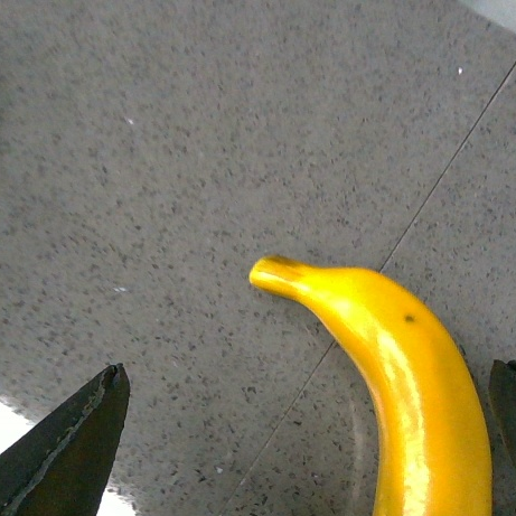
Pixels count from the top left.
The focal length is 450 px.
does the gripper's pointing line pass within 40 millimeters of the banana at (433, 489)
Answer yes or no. No
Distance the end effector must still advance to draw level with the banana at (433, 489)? Approx. 1.6 centimeters.
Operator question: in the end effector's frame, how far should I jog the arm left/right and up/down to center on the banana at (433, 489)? Right 5.0 centimeters and down 6.7 centimeters.
